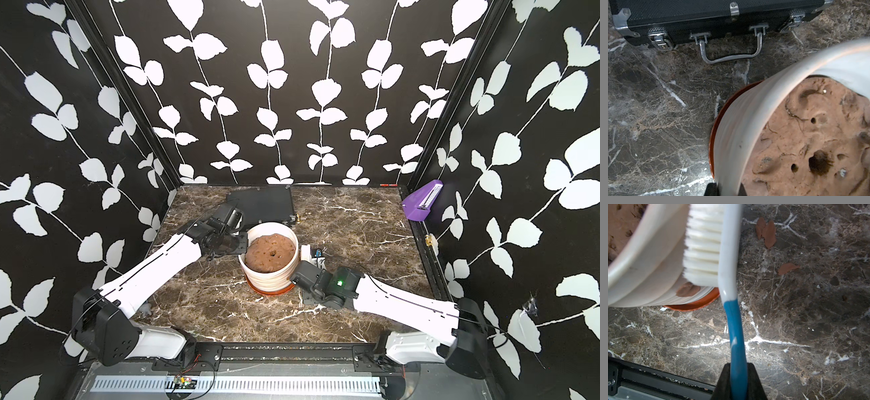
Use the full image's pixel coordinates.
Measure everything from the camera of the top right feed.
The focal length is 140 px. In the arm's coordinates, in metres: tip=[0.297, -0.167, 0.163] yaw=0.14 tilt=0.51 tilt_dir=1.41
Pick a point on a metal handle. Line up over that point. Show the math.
Metal handle: at (731, 57)
Going straight down, the gripper lands at: (726, 189)
Gap right in the picture: about 0.031 m
Gap up in the picture: about 0.137 m
Picture right, in the arm's axes = (cos(yaw), sin(yaw)) = (cos(0.14), sin(0.14)) = (0.990, 0.140)
Picture up, in the arm's axes = (-sin(yaw), cos(yaw)) = (-0.140, 0.990)
Move = gap right * picture right + gap up * picture up = 0.031 * (0.990, 0.140) + 0.137 * (-0.140, 0.990) = (0.012, 0.140) m
Target = tip + move = (0.297, -0.167) + (0.012, 0.140) = (0.309, -0.027) m
Distance to move = sqrt(0.012^2 + 0.140^2) = 0.141 m
Lined up to begin with (within 0.02 m)? 0.141 >= 0.02, so no
